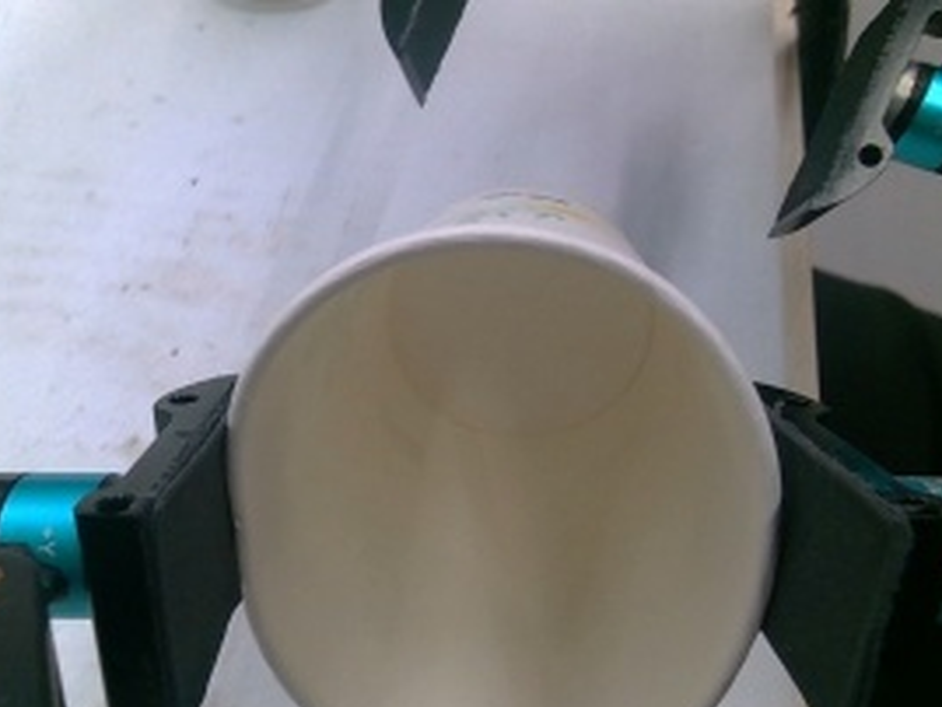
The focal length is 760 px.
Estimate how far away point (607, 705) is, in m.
0.096
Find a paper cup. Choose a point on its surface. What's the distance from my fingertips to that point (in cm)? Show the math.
Where the fingertips would meet: at (478, 469), depth ≈ 11.4 cm
Paper cup: at (502, 474), depth ≈ 15.5 cm
Forward = object depth - fingertip depth = 15.5 - 11.4 = 4.1 cm
Right of the fingertips ≈ 0.8 cm
Down from the fingertips ≈ 0.4 cm
Total distance = √(forward² + right² + down²) = √(4.1² + 0.8² + 0.4²) = 4.2 cm
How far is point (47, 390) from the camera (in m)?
0.226
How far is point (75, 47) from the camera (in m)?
0.293
